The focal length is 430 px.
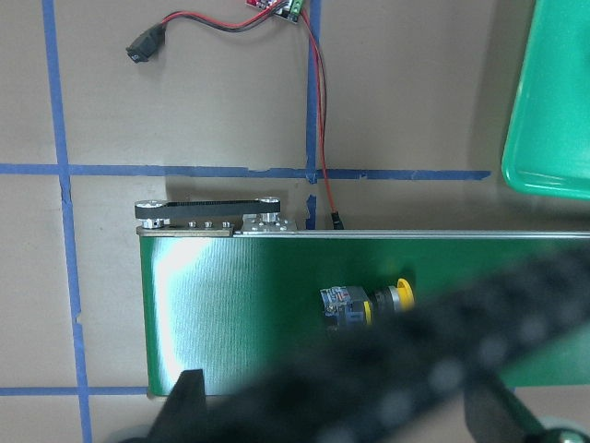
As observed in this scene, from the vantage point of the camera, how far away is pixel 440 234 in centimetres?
38.0

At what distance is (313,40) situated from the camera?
39.8 centimetres

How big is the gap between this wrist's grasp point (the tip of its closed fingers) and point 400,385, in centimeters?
3.5

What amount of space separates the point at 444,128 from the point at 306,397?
345 mm

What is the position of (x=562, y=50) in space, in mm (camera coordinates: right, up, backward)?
(260, 169, -417)

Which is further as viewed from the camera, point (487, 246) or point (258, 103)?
point (258, 103)

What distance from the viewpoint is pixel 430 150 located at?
43.1 cm

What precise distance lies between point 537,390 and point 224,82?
0.488 m

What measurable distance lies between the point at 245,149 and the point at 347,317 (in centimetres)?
18.7

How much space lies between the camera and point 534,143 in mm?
434

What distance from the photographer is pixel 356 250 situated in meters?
0.371

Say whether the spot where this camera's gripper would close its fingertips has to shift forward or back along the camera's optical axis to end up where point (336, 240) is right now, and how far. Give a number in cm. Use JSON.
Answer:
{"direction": "forward", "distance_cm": 20.7}

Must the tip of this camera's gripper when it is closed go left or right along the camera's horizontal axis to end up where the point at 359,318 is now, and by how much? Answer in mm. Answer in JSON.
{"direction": "right", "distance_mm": 41}

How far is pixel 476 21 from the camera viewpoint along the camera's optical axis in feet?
1.336

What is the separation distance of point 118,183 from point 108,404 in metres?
0.244

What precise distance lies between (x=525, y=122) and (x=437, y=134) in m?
0.089

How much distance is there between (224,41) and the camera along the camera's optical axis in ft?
1.298

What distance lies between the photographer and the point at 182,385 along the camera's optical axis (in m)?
0.132

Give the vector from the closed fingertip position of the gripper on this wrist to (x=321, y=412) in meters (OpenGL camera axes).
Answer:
(-0.004, -0.009, 0.009)

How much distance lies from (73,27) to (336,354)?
0.380 metres

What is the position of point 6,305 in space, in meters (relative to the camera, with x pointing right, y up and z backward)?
(-0.297, -0.084, -0.436)

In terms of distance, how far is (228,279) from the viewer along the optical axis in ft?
1.211

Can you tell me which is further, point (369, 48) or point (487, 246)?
point (369, 48)

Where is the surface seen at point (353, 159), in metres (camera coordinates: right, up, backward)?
(0.056, 0.064, -0.427)
